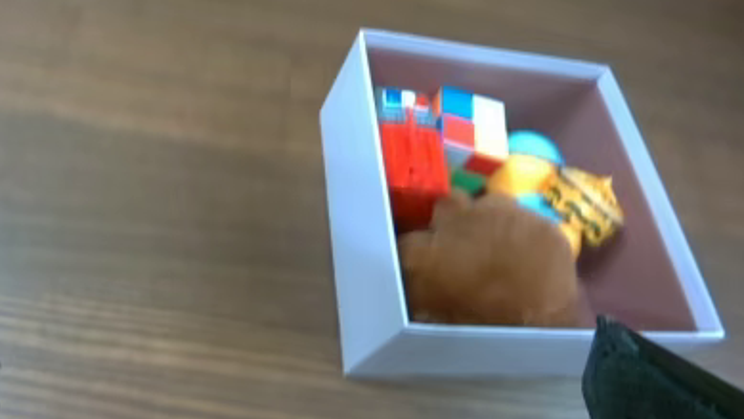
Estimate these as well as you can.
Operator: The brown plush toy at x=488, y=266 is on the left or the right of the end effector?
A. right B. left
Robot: A
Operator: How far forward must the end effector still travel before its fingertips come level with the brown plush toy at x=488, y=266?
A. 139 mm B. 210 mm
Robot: B
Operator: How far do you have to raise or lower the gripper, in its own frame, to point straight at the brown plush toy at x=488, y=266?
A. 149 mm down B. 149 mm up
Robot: A
